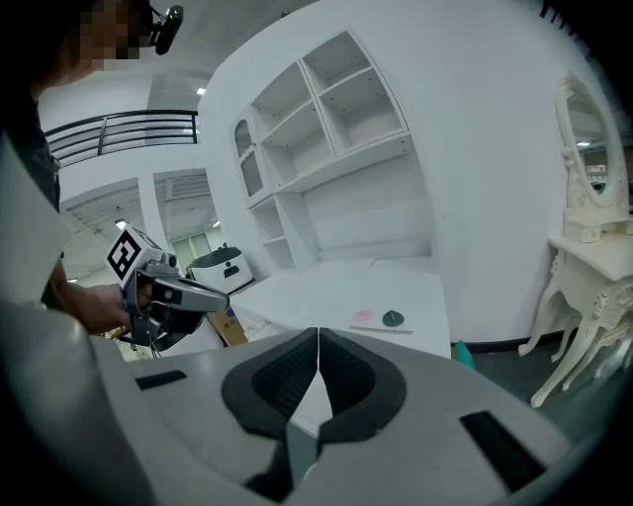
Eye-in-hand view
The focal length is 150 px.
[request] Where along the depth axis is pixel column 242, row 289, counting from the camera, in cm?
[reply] Estimated at 139.2 centimeters.
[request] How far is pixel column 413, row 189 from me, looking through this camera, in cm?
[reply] 60.9 centimeters.
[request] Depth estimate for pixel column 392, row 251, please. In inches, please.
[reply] Close to 29.7 inches.
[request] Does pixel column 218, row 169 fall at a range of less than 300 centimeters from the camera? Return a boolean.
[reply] True
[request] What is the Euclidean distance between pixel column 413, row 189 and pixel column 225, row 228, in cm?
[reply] Approximately 216.3 centimeters.
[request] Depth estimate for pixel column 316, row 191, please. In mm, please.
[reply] Around 911 millimeters.
